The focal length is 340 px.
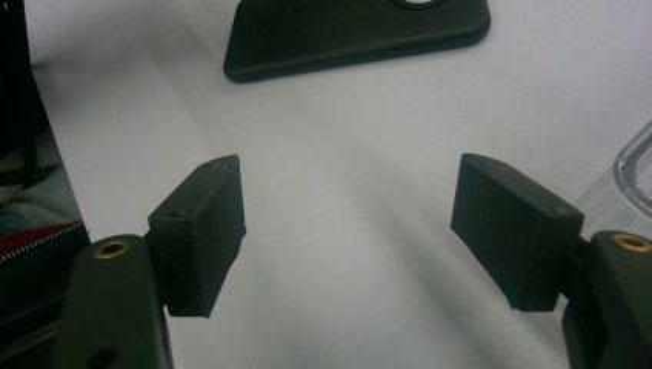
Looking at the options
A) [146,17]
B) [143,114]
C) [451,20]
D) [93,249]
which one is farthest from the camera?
[146,17]

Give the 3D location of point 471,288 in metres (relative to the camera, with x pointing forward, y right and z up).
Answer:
(0.134, 0.059, -0.042)

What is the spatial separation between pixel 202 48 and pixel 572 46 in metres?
0.24

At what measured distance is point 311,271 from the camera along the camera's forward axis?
0.16 metres

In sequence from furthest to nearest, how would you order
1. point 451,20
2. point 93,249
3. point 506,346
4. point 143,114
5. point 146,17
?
point 146,17 → point 143,114 → point 451,20 → point 506,346 → point 93,249

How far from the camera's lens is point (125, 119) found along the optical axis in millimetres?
241

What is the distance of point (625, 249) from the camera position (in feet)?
0.21

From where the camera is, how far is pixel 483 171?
88 mm

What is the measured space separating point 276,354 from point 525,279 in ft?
0.36

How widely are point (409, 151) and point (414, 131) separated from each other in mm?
12

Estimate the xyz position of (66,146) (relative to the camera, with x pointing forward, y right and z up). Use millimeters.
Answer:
(247, -193, 28)

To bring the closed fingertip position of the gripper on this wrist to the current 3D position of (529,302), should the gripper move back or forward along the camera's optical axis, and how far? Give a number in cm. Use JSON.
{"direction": "back", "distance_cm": 3.6}

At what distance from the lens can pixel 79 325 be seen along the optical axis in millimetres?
52

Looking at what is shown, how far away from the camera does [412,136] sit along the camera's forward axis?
0.562ft

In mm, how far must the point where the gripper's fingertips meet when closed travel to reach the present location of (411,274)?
52

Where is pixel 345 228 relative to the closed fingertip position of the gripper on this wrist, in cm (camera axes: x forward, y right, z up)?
(4.8, 0.1, -1.5)

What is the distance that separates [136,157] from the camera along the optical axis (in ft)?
0.73

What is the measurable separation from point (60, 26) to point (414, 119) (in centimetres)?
36.7

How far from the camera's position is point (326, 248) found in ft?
0.52

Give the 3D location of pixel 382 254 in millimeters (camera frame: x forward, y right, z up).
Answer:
(150, 25, -32)

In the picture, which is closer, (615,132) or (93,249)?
(93,249)

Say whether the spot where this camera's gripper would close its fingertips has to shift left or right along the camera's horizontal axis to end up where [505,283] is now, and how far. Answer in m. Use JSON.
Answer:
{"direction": "right", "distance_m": 0.035}

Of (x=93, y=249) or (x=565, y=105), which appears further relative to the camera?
(x=565, y=105)

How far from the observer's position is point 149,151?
0.723 feet

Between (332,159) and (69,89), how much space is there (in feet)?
0.82

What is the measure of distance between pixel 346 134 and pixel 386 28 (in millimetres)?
69

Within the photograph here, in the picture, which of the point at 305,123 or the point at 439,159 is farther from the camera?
the point at 305,123
